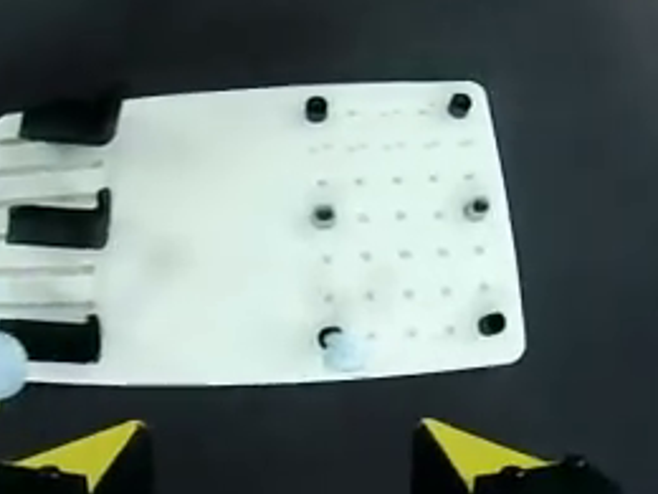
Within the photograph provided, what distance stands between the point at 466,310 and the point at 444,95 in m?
0.12

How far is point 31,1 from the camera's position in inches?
12.27

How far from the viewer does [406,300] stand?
262 mm

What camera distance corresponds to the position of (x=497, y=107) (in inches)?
11.73

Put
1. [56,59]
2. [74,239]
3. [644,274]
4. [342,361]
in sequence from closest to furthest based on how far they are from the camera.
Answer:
1. [342,361]
2. [74,239]
3. [644,274]
4. [56,59]

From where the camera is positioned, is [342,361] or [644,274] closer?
[342,361]

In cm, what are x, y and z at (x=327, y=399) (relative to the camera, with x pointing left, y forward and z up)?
(0.0, 25.5, -7.4)

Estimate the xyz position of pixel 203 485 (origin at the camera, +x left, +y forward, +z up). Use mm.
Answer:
(60, 241, -118)

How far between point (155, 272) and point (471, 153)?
17.9 centimetres

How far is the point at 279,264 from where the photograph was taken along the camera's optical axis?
264mm

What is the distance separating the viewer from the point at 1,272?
25.6 centimetres

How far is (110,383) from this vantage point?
0.25 metres

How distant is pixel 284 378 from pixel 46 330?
0.12 m

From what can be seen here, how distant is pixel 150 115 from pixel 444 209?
0.552 ft

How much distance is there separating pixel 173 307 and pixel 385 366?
10.8 centimetres

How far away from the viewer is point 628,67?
0.31m

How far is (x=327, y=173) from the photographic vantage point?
277 mm

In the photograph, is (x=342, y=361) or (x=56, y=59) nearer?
(x=342, y=361)

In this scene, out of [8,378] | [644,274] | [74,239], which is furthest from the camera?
[644,274]

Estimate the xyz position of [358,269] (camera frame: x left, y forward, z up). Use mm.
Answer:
(-14, 265, -11)

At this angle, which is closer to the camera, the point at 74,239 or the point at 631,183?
the point at 74,239

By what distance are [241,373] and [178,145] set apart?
0.12 metres

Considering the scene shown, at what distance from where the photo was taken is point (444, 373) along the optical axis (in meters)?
0.26
